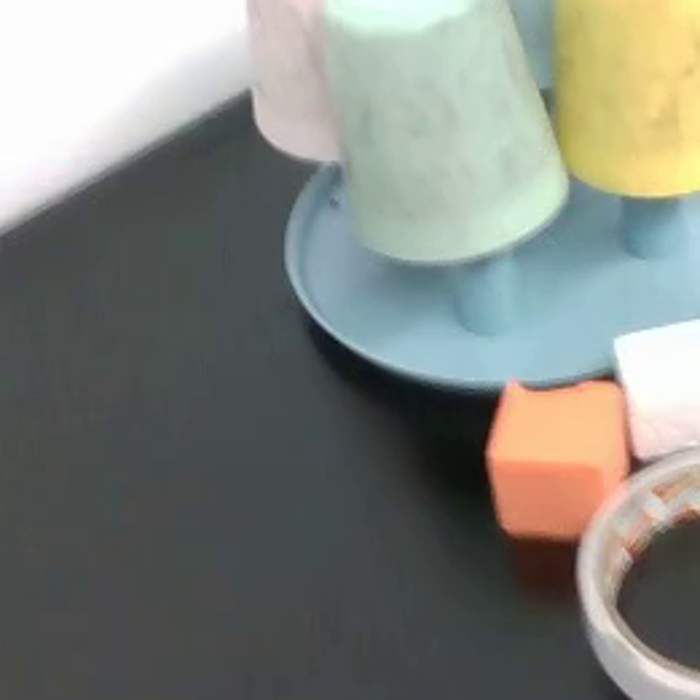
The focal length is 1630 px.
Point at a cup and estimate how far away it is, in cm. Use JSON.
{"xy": [454, 167], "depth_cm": 53.7}
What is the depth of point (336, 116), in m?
0.549
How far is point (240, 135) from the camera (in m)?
0.736
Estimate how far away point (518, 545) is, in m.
0.526
